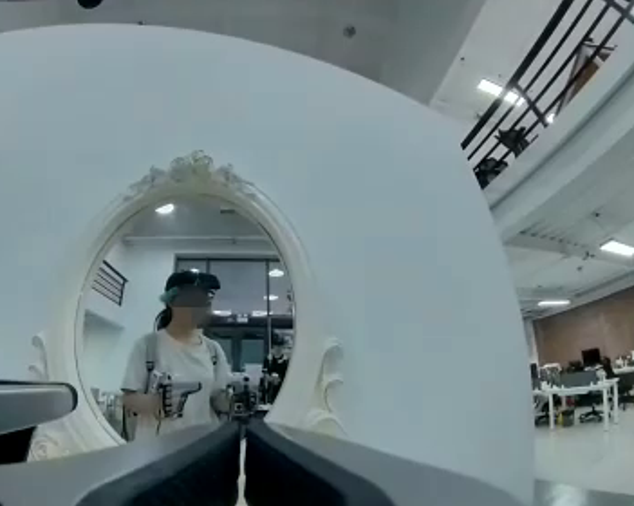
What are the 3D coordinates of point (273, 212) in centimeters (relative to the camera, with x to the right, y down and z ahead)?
(-8.9, -8.7, 57.6)

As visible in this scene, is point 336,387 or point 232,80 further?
point 232,80

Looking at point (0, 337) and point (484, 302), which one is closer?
point (0, 337)

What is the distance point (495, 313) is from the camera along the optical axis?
682mm

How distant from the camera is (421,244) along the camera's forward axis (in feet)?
2.23

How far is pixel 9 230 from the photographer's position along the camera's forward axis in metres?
0.43

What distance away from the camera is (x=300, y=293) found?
52.6 centimetres

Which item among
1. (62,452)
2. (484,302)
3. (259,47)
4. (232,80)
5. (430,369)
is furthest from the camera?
(259,47)

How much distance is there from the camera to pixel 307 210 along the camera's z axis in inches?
24.07

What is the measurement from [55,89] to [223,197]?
0.92 metres

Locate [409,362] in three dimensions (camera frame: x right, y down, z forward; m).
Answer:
(0.194, 0.215, 0.531)

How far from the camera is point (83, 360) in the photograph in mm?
388

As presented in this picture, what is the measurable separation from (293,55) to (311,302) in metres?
1.00

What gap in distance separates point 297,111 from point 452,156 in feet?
1.79

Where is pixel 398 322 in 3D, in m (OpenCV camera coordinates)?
(0.172, 0.140, 0.561)

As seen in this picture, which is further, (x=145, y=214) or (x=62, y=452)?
(x=145, y=214)

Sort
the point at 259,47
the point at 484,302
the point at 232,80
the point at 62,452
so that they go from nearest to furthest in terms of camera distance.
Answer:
the point at 62,452 < the point at 484,302 < the point at 232,80 < the point at 259,47

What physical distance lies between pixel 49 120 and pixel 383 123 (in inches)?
43.62

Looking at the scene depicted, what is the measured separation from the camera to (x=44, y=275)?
42.0 centimetres

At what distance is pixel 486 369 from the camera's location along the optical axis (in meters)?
0.60

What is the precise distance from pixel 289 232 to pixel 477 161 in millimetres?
3394

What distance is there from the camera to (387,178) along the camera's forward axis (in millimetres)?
750

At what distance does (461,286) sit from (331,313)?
0.37 metres
